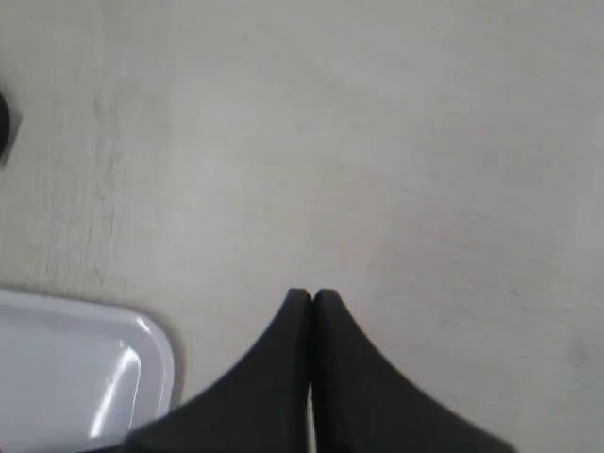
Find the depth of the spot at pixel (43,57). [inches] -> 10.2
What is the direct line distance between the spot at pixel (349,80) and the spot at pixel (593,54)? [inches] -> 5.6
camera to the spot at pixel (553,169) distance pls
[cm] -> 26.5
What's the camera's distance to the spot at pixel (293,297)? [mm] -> 113
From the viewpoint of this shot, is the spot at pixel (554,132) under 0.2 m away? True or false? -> False.
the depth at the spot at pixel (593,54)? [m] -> 0.269
